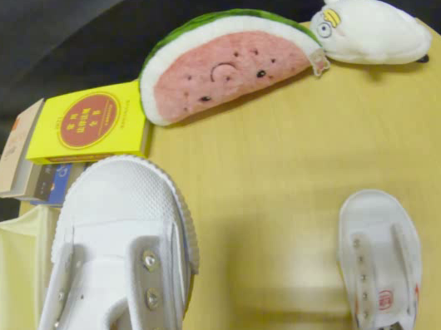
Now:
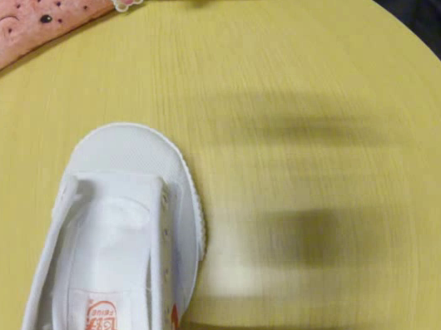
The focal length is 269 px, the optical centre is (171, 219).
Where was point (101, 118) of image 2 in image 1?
[342, 175]
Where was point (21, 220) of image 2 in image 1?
[286, 252]
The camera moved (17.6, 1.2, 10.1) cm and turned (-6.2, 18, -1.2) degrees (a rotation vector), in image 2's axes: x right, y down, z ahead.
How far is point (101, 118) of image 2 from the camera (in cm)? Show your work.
Same point in image 1: (342, 175)
Lens distortion: too large to triangulate
Depth ≈ 21.4 cm
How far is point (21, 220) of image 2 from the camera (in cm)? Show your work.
Same point in image 1: (286, 252)
Lens distortion: too large to triangulate
Depth ≈ 22.1 cm
